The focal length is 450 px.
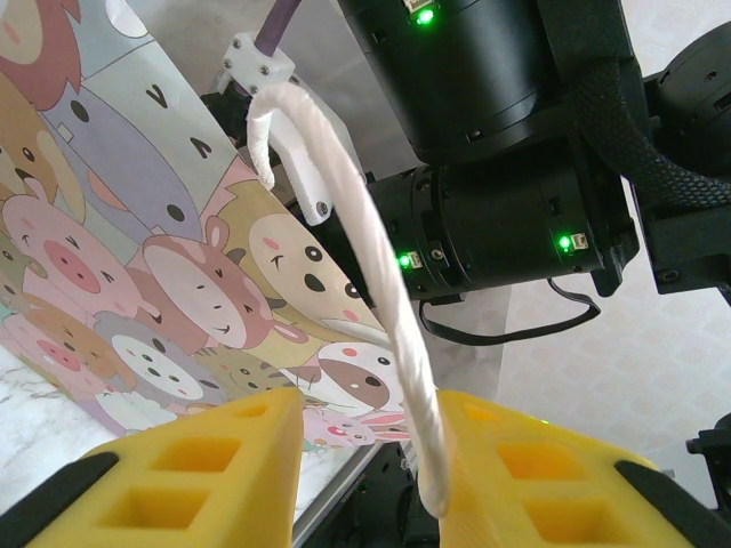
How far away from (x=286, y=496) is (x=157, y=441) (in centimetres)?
2.7

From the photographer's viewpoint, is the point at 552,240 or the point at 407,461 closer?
the point at 552,240

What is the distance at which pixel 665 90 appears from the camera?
14.1 cm

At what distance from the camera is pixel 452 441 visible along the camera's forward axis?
0.073 metres

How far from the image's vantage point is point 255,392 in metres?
0.183

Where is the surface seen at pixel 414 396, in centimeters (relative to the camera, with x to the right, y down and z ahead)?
(0.8, 2.1, 7.4)

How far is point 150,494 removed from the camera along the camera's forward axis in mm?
58

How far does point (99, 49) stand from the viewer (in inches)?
4.15

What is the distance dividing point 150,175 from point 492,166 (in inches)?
4.25

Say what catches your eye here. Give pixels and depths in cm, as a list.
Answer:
- cartoon-animal bag (149, 285): 16.3 cm

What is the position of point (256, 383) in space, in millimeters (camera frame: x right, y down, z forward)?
(-43, 44, 177)

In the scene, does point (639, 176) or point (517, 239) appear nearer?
point (639, 176)

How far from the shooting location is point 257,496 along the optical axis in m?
0.063

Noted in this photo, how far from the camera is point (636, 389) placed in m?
0.620

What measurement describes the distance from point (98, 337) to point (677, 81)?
0.251 meters

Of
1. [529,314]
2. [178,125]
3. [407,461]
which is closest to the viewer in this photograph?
[178,125]

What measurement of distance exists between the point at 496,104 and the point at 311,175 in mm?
88

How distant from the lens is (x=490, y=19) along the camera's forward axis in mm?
112
